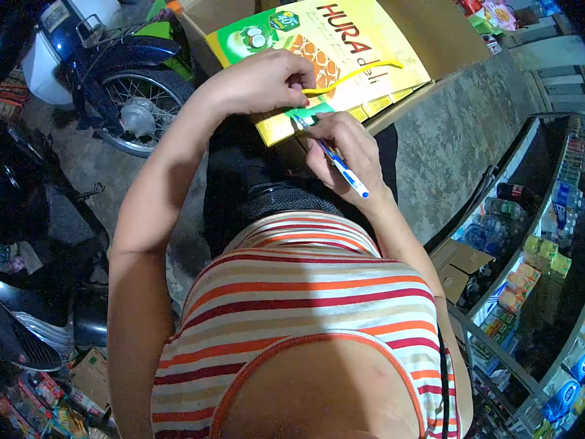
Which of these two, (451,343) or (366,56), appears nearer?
(451,343)

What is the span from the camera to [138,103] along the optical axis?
0.588 m

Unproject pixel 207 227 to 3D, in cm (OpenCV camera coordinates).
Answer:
(-18.2, 1.7, 46.1)

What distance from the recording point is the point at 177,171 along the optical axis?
0.198 meters

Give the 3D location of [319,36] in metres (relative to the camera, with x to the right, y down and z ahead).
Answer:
(0.040, -0.266, 0.246)

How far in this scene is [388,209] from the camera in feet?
0.903

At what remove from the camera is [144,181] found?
186 millimetres

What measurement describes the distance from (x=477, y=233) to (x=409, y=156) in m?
0.570

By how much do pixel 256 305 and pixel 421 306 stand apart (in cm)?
14.8

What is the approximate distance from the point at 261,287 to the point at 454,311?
0.875 m

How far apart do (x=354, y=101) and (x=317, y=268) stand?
9.07 inches

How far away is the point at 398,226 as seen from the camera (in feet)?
0.941

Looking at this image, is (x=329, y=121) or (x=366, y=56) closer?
(x=329, y=121)

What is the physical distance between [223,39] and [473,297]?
1.104m

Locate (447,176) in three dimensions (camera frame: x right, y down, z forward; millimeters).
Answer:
(881, -253, 1048)

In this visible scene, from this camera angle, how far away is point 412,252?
29.3 centimetres

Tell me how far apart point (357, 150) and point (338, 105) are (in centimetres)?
10.7

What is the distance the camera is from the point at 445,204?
1077mm

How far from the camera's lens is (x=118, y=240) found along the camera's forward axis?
19.8 centimetres

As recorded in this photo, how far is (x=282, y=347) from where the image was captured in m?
0.142
